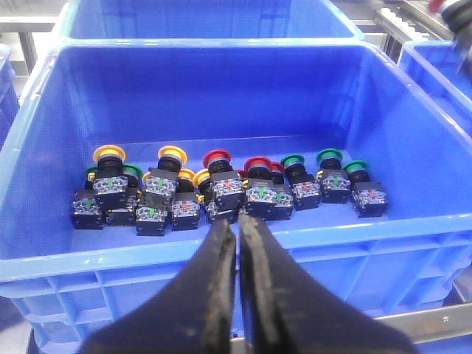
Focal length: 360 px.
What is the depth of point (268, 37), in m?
0.812
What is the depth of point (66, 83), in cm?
44.8
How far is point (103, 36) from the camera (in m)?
0.724
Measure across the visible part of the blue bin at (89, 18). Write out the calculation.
Real size: about 42.8 cm
Opposite edges: (63, 19), (349, 19)
Size in the image = 349 - 63 = 286 px
